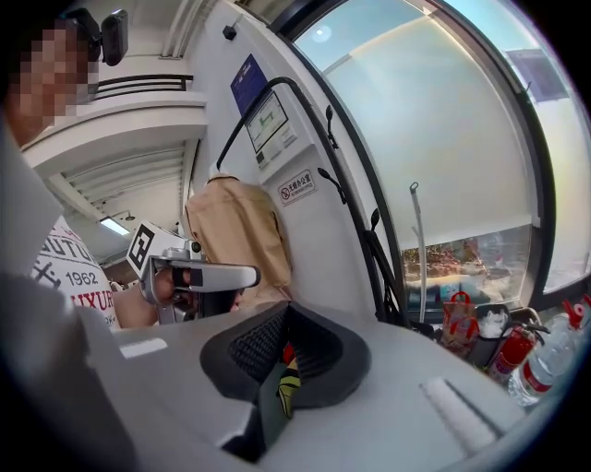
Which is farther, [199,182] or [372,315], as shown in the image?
[199,182]

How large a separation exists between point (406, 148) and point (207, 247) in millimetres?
1145

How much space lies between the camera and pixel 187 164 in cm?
171.7

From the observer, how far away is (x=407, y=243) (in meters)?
0.689

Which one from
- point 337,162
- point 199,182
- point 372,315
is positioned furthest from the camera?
point 199,182

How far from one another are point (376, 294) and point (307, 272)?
1.791 ft

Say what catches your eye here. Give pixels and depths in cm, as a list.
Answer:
- rack [319, 129]: 30.9 cm

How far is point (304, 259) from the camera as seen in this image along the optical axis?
2.768 feet

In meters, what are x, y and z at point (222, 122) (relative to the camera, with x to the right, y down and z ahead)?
(-0.600, -0.942, 0.920)

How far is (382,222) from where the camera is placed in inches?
26.89

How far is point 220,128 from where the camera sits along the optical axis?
3.167 feet

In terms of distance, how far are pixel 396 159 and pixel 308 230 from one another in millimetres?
625

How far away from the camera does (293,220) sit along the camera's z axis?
804mm

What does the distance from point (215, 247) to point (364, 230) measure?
651 mm

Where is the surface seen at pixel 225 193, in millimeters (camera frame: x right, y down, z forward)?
(-387, -231, 742)

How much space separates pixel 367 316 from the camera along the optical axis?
63.9 cm

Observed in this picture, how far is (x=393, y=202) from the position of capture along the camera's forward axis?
0.674m

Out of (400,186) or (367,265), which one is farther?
(400,186)
